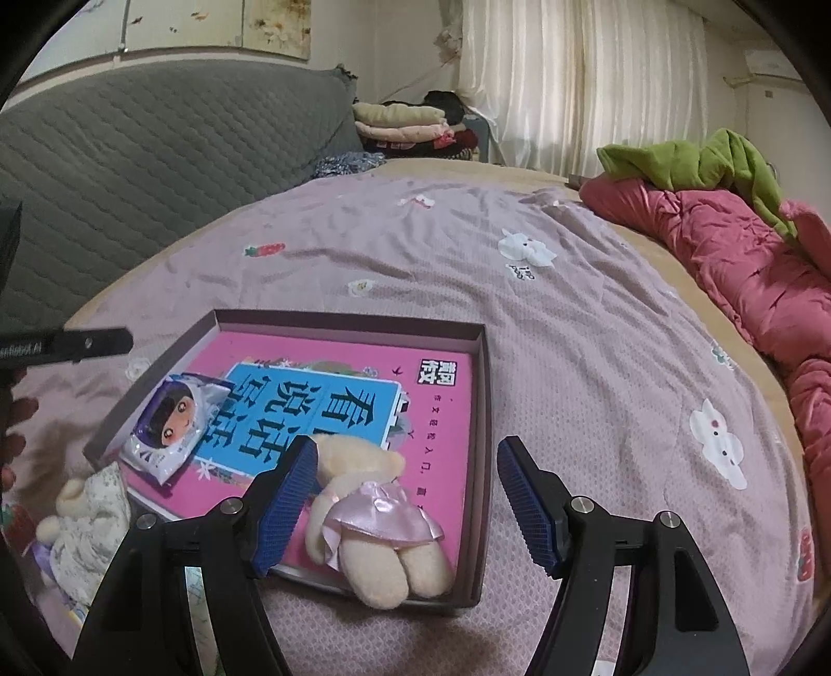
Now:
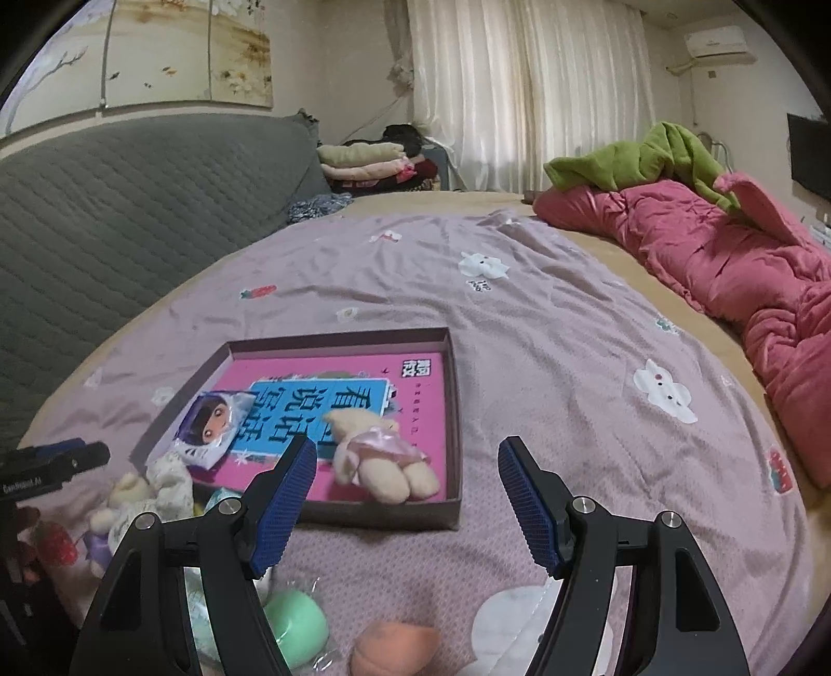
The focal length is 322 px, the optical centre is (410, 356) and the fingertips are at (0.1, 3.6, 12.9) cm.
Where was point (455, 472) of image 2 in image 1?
[475, 560]
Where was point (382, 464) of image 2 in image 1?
[372, 551]
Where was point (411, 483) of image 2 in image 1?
[411, 578]
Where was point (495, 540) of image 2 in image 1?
[509, 639]
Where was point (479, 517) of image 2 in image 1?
[493, 602]
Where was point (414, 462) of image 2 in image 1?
[419, 546]
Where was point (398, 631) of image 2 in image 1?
out of view
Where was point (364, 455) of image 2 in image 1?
[348, 536]
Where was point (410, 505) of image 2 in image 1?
[407, 604]
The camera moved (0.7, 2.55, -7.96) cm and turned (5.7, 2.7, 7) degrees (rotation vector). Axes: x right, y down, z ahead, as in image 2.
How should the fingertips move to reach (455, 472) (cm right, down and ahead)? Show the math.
In image 1: (475, 560)
Lens distortion: too large to triangulate
Depth by eye: about 20.1 cm
Right of the camera: about 3.0 cm
Down from the camera: about 7.7 cm
From the fingertips = (right, down, depth) - fingertips = (3.0, 7.7, 20.1) - (0.1, 3.6, 12.9) = (2.9, 4.1, 7.2) cm
Would closing now pinch that exact spot? no
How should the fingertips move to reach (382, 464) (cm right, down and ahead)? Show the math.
In image 1: (372, 551)
Lens distortion: too large to triangulate
Depth by eye: about 17.8 cm
Right of the camera: about -1.6 cm
Down from the camera: about 6.2 cm
From the fingertips = (right, down, depth) - fingertips = (-1.6, 6.2, 17.8) - (0.1, 3.6, 12.9) = (-1.7, 2.6, 4.9) cm
Would closing now pinch that exact spot? no
